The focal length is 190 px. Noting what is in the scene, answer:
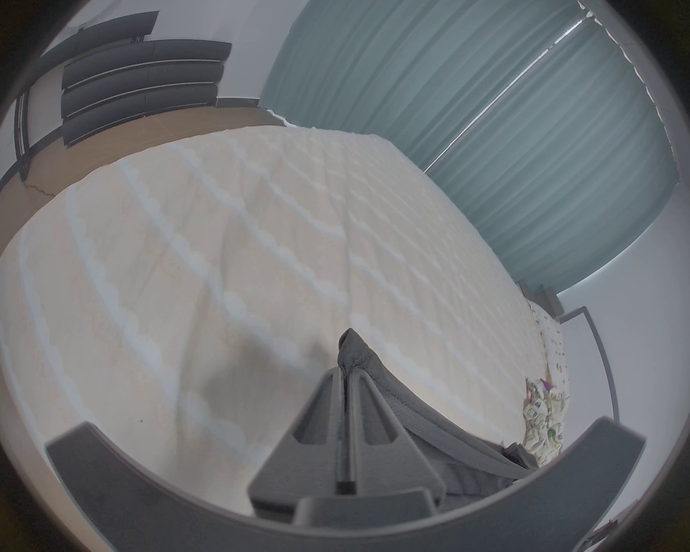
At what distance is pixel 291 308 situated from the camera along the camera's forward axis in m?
0.163

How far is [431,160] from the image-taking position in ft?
3.750

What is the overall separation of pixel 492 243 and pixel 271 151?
166.2cm

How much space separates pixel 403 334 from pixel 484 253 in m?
0.840

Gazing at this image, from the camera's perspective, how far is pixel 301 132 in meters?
0.375

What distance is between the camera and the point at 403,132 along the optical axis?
1.105 meters

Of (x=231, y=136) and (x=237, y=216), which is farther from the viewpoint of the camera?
(x=231, y=136)

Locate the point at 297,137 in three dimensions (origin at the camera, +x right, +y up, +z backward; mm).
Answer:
(-102, 308, -350)

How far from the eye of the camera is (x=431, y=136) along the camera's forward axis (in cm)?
103.8

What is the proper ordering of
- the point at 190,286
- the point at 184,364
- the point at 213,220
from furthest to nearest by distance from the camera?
the point at 213,220 → the point at 190,286 → the point at 184,364

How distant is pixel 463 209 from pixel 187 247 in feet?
5.243

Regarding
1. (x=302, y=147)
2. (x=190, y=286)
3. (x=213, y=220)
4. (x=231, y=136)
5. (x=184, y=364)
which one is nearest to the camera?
(x=184, y=364)

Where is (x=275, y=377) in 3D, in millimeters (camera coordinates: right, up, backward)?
(-52, -78, -127)

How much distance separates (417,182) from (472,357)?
669 millimetres

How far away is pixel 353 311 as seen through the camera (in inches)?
7.74

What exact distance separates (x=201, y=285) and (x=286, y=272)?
0.079m

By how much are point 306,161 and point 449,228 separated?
507mm

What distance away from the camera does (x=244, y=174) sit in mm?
212

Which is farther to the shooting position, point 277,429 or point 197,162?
point 197,162

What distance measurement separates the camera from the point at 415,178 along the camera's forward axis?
2.334ft

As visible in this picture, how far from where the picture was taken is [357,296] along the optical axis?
0.210 m

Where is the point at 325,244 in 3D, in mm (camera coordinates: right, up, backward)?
(-22, 38, -224)

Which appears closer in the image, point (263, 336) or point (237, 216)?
point (263, 336)
